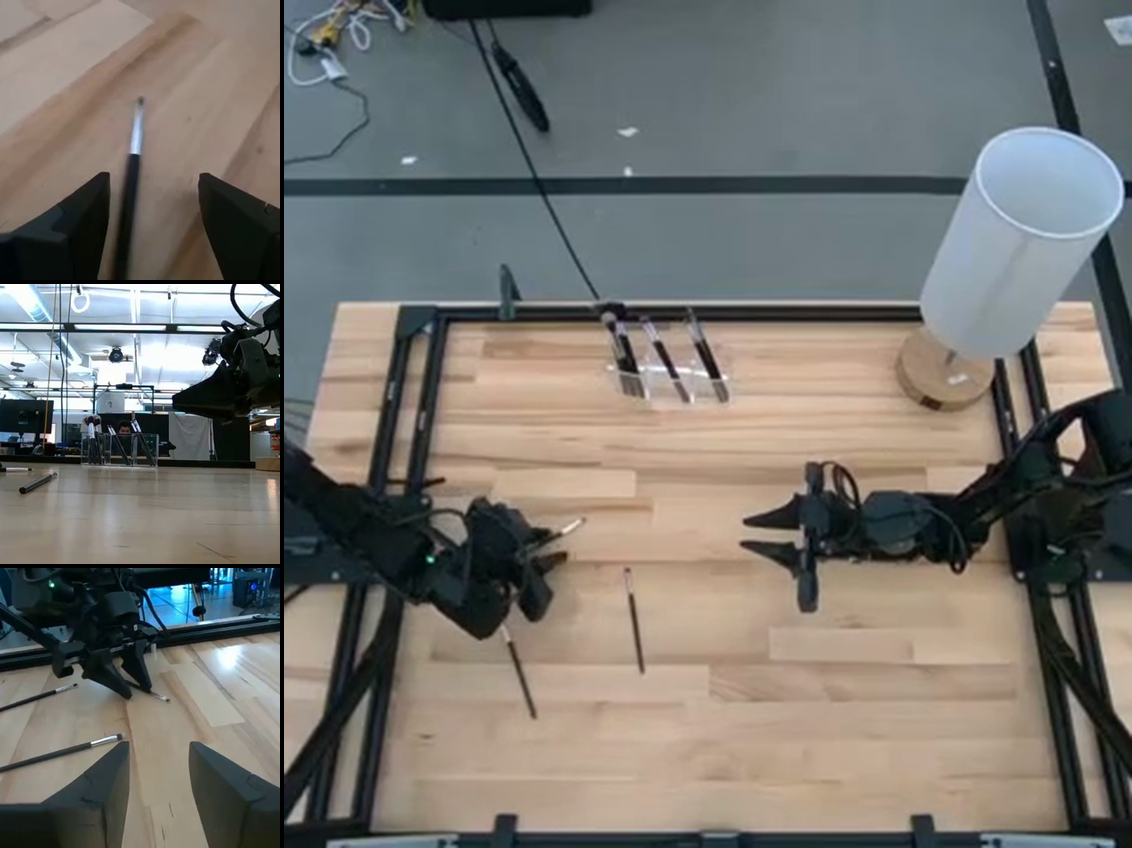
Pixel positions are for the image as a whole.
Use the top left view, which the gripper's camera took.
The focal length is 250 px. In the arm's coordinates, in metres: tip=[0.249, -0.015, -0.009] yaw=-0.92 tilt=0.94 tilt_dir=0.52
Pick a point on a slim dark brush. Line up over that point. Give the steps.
Slim dark brush: at (132, 156)
Where the gripper would land: (152, 192)
Gap right in the picture ≈ -0.009 m
Gap up in the picture ≈ 0.017 m
Picture right, in the arm's axes = (cos(yaw), sin(yaw)) = (cos(-0.92), sin(-0.92)) = (0.606, -0.796)
Picture up, in the arm's axes = (-sin(yaw), cos(yaw)) = (0.796, 0.606)
Move = gap right · picture right + gap up · picture up = -0.009 · (0.606, -0.796) + 0.017 · (0.796, 0.606) = (0.008, 0.017) m
New position = tip + move = (0.249, -0.015) + (0.008, 0.017) = (0.257, 0.002) m
Distance to move = √(0.008² + 0.017²) = 0.019 m
Lined up before moving (within 0.02 m)? 0.019 < 0.02, so yes
